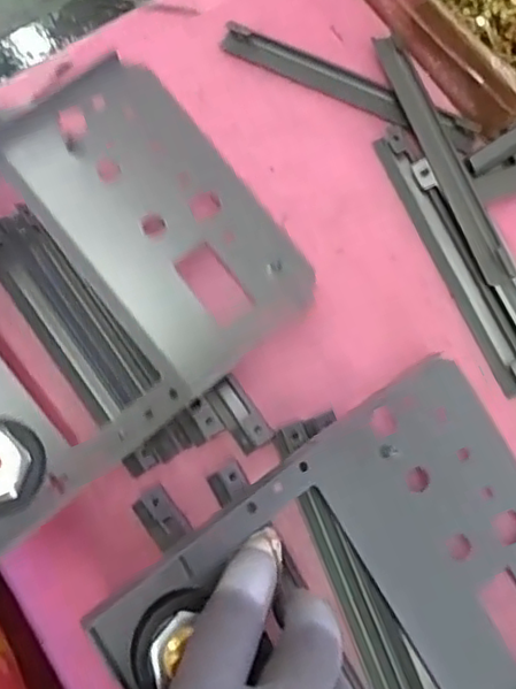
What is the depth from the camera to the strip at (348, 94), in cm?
38.0
